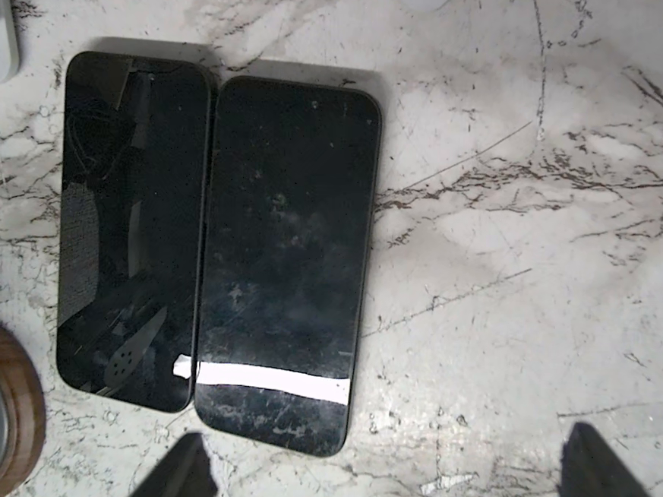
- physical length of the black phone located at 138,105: 5.7 inches
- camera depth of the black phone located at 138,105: 8.7 inches
